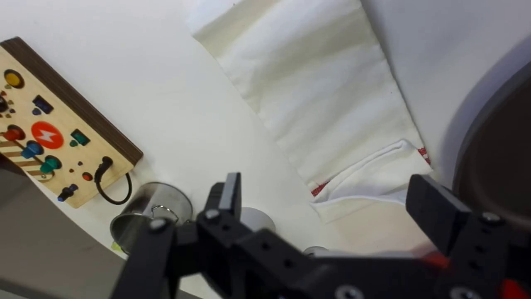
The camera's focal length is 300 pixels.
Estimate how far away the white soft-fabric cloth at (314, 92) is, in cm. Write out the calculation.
Real span: about 14.3 cm
Edges: (266, 127), (379, 47)
Apparent span = sqrt((379 - 266)^2 + (127 - 47)^2) = 138 px
Distance from the camera = focal length * real span / apparent span = 300 * 14.3 / 138 = 31.1 cm
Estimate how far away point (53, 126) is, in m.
0.38
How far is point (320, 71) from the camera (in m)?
0.31
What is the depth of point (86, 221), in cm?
52.4
